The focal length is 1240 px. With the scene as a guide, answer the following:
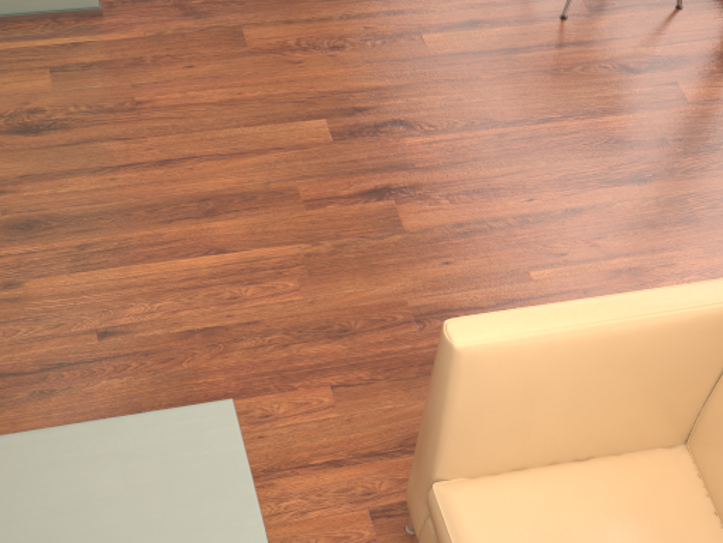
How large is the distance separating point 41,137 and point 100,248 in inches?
19.1

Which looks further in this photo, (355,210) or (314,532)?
(355,210)

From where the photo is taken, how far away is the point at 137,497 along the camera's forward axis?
7.55 feet

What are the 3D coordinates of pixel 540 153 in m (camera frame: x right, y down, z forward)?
(0.56, -0.36, 3.89)

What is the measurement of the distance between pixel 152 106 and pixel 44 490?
182 cm

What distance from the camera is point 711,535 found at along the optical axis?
8.34 ft

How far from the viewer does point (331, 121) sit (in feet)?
12.8

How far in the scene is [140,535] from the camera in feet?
7.37

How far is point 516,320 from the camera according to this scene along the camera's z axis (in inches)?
93.1

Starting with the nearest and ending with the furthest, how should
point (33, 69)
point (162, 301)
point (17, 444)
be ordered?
point (17, 444) → point (162, 301) → point (33, 69)

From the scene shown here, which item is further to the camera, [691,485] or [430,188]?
[430,188]

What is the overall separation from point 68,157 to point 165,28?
2.18 ft

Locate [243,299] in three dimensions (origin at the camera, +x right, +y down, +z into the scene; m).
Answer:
(-0.32, 0.08, 3.38)

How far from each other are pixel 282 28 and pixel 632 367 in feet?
6.95

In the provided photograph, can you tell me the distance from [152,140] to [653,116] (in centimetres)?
160

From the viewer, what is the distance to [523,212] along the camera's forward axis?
3709 mm

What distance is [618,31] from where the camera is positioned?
14.3ft

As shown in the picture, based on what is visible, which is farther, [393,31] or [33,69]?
[393,31]

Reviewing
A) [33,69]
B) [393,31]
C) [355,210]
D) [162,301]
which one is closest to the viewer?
[162,301]

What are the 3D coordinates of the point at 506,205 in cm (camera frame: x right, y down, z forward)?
(43, -20, 372)

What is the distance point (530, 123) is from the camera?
398cm

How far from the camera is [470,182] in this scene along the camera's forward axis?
3.77 m

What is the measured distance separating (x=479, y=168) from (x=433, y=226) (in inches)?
11.8
